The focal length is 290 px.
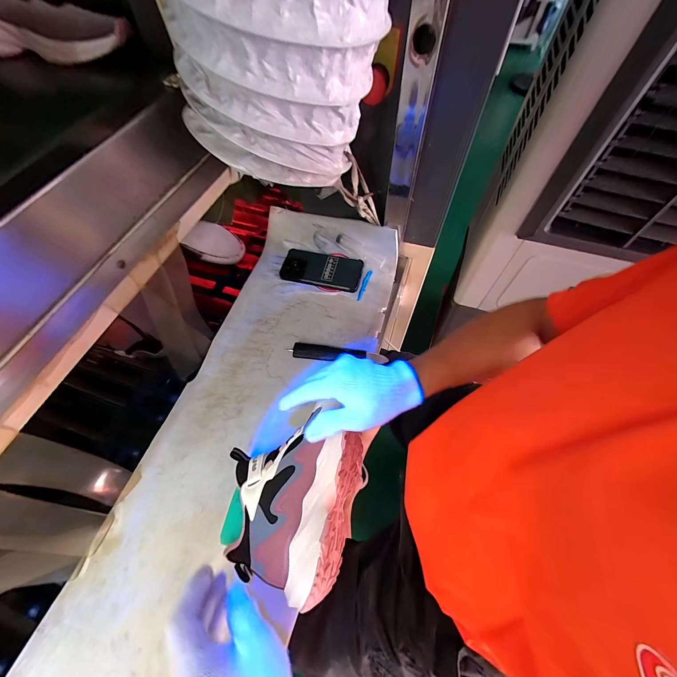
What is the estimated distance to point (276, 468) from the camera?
15.03 inches

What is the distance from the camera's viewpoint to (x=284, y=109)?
299mm

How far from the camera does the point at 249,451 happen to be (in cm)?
45.6

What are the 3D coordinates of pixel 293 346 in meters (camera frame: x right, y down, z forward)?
(-0.083, 0.015, 0.542)

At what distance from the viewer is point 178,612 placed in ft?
0.933

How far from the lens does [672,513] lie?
0.168 meters

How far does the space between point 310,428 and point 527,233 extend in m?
0.602

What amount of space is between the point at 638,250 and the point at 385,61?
0.568 metres

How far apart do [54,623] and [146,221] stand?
517mm

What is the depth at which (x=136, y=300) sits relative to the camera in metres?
0.379

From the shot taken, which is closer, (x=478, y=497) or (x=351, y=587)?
(x=478, y=497)

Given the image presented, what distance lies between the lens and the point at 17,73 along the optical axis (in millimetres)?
414

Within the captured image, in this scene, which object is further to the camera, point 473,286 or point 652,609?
point 473,286

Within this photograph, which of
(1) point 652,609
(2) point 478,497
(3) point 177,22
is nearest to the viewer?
(1) point 652,609

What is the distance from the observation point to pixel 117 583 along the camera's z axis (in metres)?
0.386

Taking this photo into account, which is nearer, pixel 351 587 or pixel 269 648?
pixel 269 648

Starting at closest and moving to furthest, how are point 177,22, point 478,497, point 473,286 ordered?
point 177,22
point 478,497
point 473,286

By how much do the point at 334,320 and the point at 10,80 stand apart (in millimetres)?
587

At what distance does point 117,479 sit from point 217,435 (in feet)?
0.581

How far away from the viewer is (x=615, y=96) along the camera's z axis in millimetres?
416

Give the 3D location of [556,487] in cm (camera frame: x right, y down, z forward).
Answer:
(18.2, 12.4, 24.6)

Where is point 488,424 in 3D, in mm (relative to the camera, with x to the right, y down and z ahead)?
(170, 98, 333)

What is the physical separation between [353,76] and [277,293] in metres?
0.380
